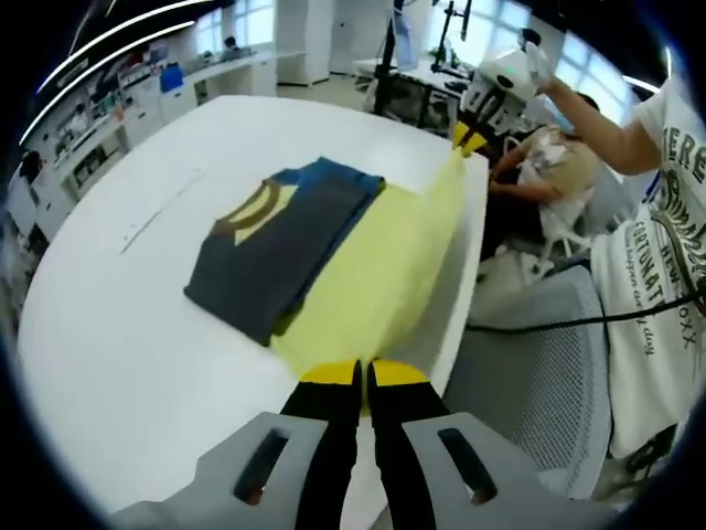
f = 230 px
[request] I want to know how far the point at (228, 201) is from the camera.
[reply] roughly 35.5 centimeters
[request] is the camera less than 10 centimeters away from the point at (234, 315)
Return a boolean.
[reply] false
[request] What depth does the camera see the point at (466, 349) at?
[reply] roughly 26.4 centimeters
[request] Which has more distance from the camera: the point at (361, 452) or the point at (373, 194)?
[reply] the point at (373, 194)
